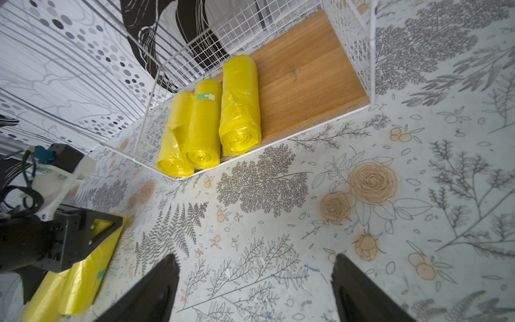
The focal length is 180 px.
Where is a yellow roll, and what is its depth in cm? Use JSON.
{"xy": [240, 120], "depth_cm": 21.6}
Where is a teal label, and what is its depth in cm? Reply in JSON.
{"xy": [202, 96], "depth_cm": 27.7}
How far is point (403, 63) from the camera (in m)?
0.20
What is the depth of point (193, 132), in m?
0.25
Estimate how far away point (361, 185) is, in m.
0.17
